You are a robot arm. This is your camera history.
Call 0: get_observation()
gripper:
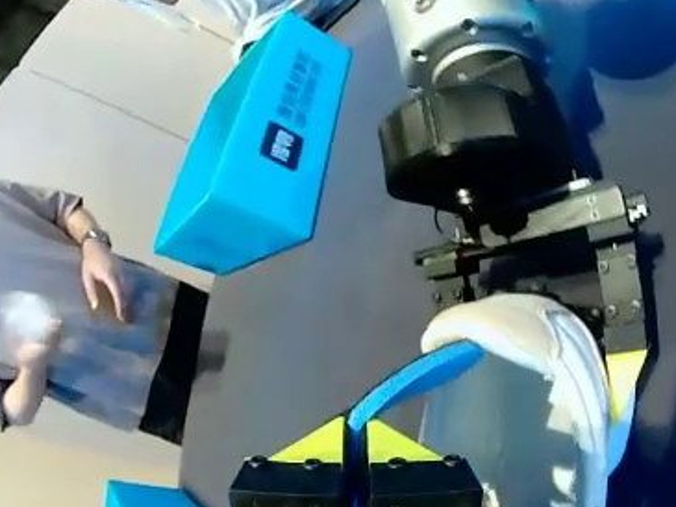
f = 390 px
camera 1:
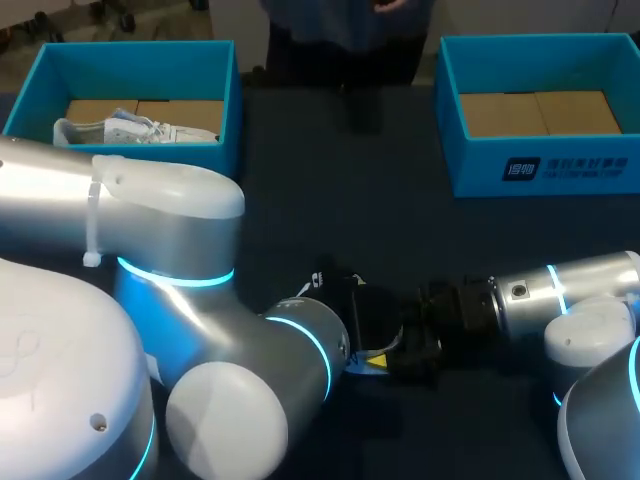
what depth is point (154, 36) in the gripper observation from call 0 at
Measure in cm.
188.6 centimetres.
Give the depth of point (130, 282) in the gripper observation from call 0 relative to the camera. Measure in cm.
72.3 centimetres.
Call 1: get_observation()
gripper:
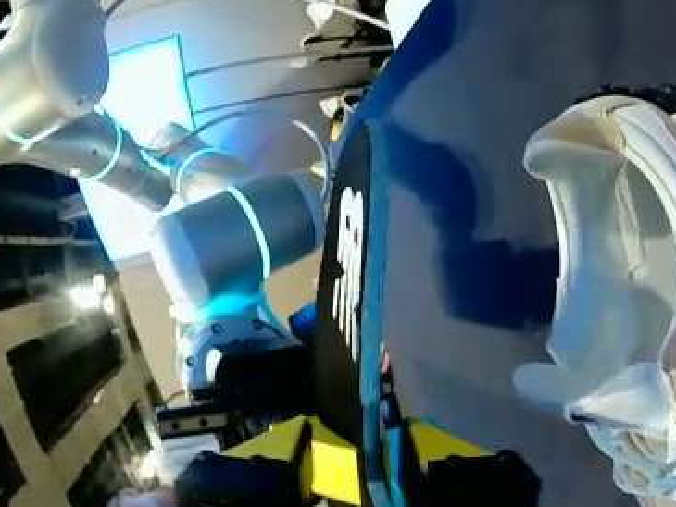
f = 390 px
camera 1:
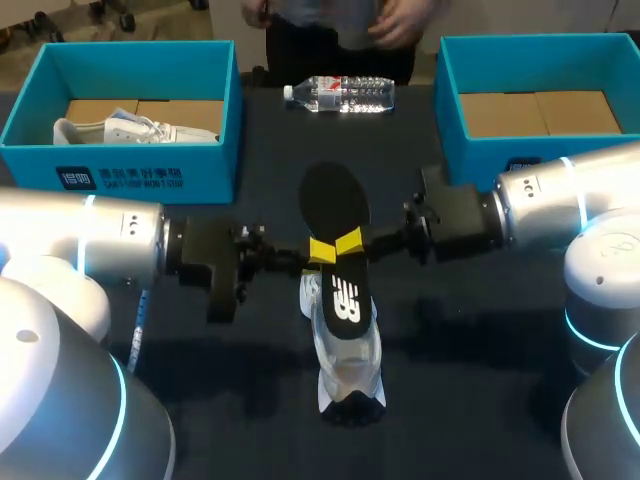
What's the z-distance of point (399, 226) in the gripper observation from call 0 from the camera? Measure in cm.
36.7 centimetres.
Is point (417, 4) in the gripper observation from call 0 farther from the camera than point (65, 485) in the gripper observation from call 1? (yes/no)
No.
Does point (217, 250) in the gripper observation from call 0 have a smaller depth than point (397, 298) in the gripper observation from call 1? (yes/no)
Yes.
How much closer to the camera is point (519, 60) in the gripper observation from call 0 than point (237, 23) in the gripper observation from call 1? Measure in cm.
187.4 centimetres.
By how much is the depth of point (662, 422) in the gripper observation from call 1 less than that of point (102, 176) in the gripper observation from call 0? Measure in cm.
149.7 centimetres.
